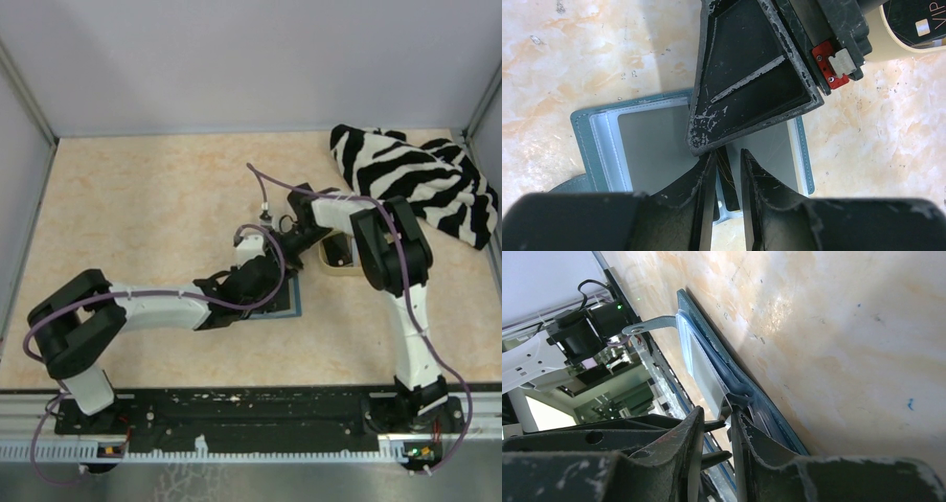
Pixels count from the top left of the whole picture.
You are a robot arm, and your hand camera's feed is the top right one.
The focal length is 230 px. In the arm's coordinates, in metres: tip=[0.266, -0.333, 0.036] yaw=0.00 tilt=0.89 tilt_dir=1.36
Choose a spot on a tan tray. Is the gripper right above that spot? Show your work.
Tan tray: pixel (884, 47)
Spot straight below the gripper: (720, 150)
Gap right in the image ≈ 0.117 m
Gap up in the image ≈ 0.078 m
Image right, in the arm's axes = (cos(yaw), sin(yaw)) = (cos(0.00), sin(0.00)) = (1.000, 0.000)
Image up, in the arm's axes = (-sin(yaw), cos(yaw)) = (0.000, 1.000)
Move = gap right × image right + gap up × image up = 0.117 × (1.000, 0.000) + 0.078 × (0.000, 1.000) = (0.117, 0.078) m
New position = tip + move = (0.266, -0.333) + (0.117, 0.078) = (0.383, -0.255) m
Length of the move = √(0.117² + 0.078²) = 0.141 m
Lined up (within 0.02 m)? 0.141 ≥ 0.02, so no
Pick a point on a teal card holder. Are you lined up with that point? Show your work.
Teal card holder: pixel (649, 147)
Spot straight below the gripper: (720, 150)
Gap right in the image ≈ -0.050 m
Gap up in the image ≈ 0.006 m
Image right, in the arm's axes = (cos(yaw), sin(yaw)) = (cos(0.00), sin(0.00)) = (1.000, 0.000)
Image up, in the arm's axes = (-sin(yaw), cos(yaw)) = (0.000, 1.000)
Move = gap right × image right + gap up × image up = -0.050 × (1.000, 0.000) + 0.006 × (0.000, 1.000) = (-0.050, 0.006) m
New position = tip + move = (0.266, -0.333) + (-0.050, 0.006) = (0.216, -0.327) m
Length of the move = √((-0.050)² + 0.006²) = 0.050 m
Lined up (within 0.02 m)? 0.050 ≥ 0.02, so no
